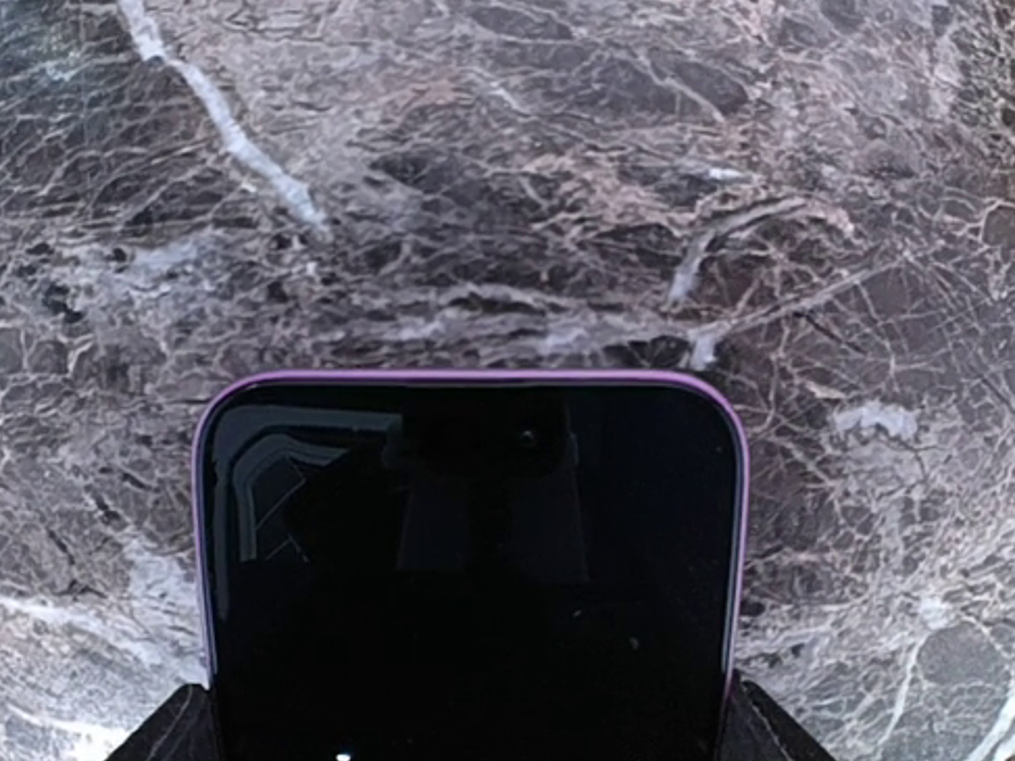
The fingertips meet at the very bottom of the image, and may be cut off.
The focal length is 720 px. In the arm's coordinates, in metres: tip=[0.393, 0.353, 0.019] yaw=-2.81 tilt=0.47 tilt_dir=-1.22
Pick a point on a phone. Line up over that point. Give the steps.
Phone: at (472, 572)
Where the gripper would land: (466, 729)
Error right in the image ≈ 0.000 m
Error up in the image ≈ 0.025 m
Image right, in the arm's axes = (cos(yaw), sin(yaw)) = (cos(-2.81), sin(-2.81)) = (-0.946, -0.326)
Image up, in the arm's axes = (-sin(yaw), cos(yaw)) = (0.326, -0.946)
Move = error right × image right + error up × image up = 0.000 × (-0.946, -0.326) + 0.025 × (0.326, -0.946) = (0.008, -0.024) m
New position = tip + move = (0.393, 0.353) + (0.008, -0.024) = (0.401, 0.329) m
Length of the move = √(0.008² + (-0.024)²) = 0.025 m
Lined up before moving (within 0.02 m)? 0.025 ≥ 0.02, so no
